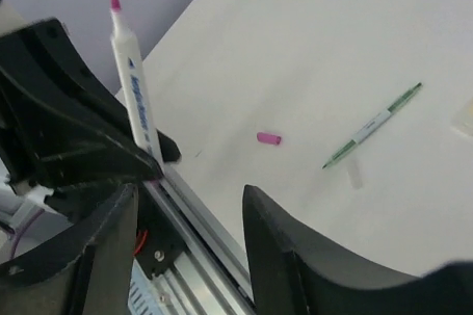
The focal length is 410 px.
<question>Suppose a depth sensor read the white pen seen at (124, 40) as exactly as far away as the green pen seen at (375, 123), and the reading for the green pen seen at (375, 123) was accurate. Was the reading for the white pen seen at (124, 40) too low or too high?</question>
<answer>Too high.</answer>
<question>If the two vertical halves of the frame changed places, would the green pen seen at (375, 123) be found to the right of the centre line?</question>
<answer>No.</answer>
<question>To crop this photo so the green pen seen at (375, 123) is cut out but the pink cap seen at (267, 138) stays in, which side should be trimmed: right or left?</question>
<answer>Right.</answer>
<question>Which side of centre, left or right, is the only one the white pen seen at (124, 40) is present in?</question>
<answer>Left.</answer>
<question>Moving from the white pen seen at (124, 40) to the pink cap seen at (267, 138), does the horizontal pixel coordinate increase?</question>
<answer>Yes.</answer>
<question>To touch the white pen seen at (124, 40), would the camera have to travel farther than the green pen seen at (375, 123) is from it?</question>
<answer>No.</answer>
